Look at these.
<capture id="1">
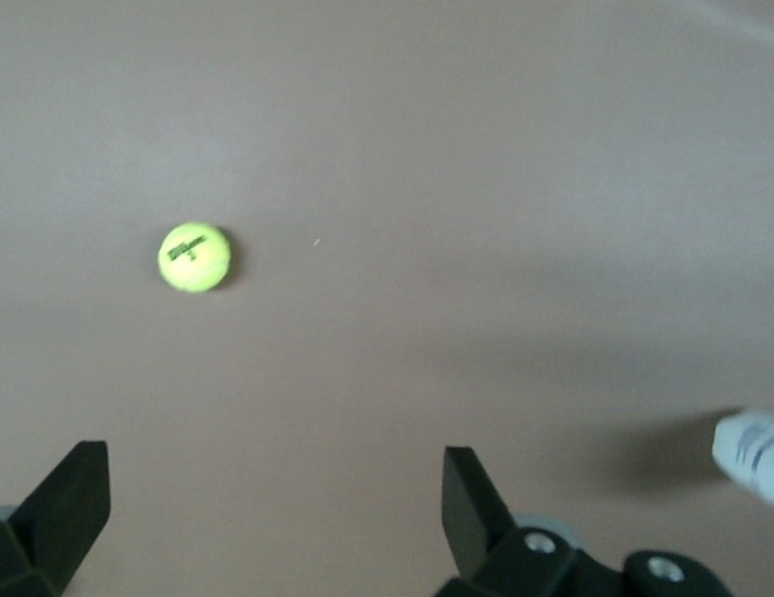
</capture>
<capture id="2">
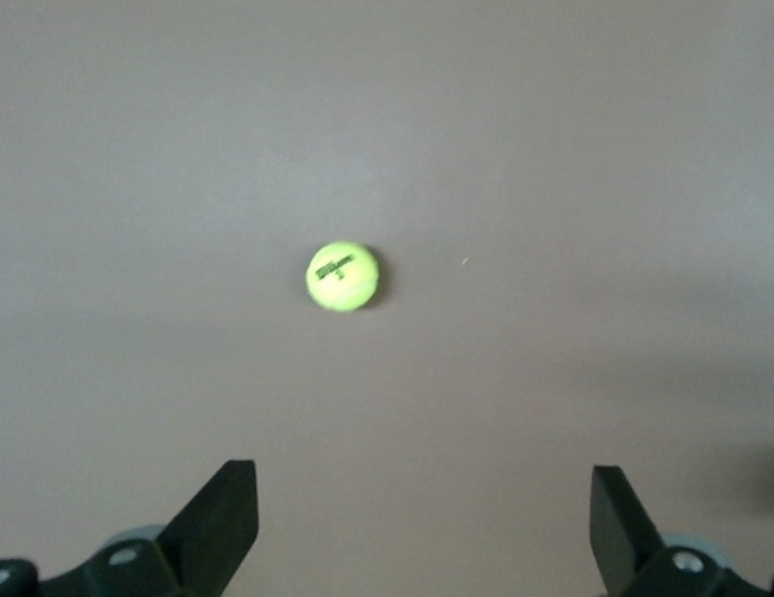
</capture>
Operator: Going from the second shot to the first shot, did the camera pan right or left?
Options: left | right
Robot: right
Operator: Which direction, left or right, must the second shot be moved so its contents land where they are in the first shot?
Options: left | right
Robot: left
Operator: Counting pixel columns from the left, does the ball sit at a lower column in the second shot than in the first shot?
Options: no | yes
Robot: no
